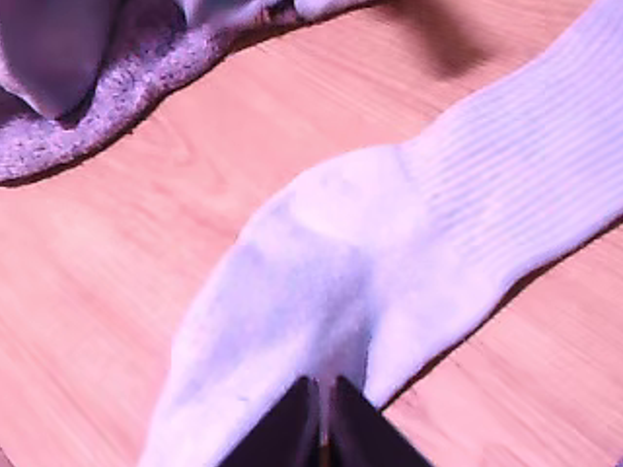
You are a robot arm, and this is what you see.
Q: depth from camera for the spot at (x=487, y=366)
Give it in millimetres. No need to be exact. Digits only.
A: 252
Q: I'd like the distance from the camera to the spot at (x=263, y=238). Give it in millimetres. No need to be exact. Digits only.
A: 276
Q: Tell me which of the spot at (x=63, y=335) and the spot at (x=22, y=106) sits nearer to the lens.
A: spot at (x=63, y=335)
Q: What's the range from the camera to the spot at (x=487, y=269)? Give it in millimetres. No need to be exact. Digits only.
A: 262
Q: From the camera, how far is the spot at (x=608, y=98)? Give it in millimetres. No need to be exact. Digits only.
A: 280
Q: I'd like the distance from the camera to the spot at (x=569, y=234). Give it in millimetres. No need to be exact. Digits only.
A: 261
